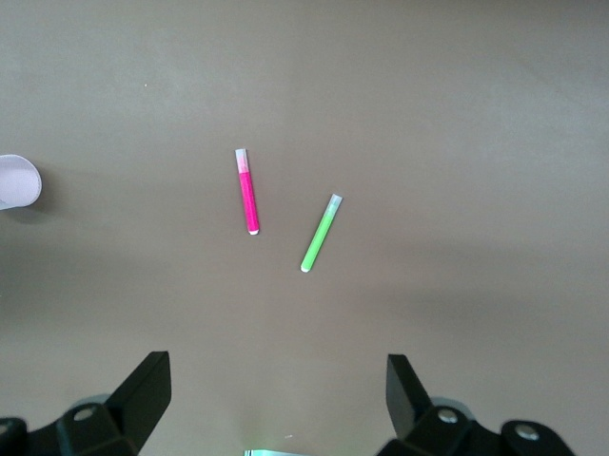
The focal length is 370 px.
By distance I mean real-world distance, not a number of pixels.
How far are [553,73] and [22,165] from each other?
0.80 meters

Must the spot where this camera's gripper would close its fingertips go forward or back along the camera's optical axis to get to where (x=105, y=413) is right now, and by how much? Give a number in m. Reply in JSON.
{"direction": "back", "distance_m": 0.054}

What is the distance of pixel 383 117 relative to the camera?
0.55 metres

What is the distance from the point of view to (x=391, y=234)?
58.3cm

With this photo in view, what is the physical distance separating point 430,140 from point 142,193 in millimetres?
453

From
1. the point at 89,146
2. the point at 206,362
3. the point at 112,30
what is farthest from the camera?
the point at 206,362

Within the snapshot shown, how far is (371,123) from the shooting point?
1.799 ft

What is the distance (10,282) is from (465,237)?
0.76 meters

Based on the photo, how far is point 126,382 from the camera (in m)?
0.12

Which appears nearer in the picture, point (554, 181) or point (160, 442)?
point (554, 181)

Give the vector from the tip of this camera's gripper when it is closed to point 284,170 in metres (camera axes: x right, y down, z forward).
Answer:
(-0.024, -0.150, 0.402)

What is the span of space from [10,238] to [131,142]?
0.27m

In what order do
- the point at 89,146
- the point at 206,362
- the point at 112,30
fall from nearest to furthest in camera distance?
1. the point at 112,30
2. the point at 89,146
3. the point at 206,362

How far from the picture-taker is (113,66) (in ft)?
1.77

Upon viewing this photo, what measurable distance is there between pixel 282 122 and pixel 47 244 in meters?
0.44

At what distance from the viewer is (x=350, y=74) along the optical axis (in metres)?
0.54

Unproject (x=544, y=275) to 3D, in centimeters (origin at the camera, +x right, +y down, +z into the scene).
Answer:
(38.4, 7.4, 59.0)

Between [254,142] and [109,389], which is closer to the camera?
[254,142]

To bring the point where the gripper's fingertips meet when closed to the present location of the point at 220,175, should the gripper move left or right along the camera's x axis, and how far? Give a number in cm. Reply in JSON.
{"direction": "left", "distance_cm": 12.3}

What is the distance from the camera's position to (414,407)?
0.374 feet

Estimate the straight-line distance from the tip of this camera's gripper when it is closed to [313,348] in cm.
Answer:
48.7

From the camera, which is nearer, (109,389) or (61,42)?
(61,42)

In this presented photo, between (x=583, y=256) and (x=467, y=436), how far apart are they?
2.055ft

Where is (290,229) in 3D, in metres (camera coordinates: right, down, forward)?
(-0.026, 0.000, 0.585)

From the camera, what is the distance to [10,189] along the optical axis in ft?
1.72

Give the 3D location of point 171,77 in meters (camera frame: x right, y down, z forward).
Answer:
(-0.200, -0.226, 0.542)

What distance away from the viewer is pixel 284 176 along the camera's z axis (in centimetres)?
56.8
